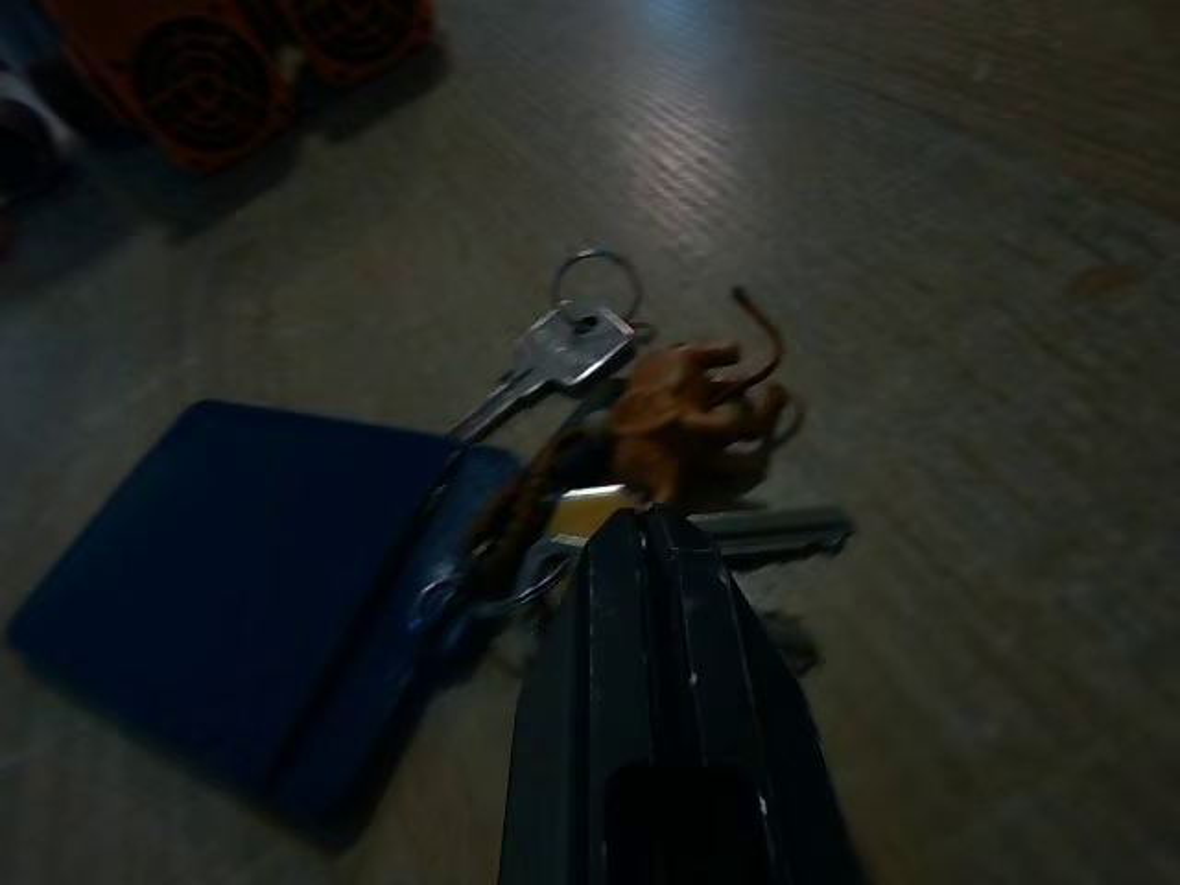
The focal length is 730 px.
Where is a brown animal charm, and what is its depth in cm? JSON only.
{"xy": [677, 415], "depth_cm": 12.5}
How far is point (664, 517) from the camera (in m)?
0.098
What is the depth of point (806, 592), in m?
0.114
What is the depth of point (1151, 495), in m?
0.105
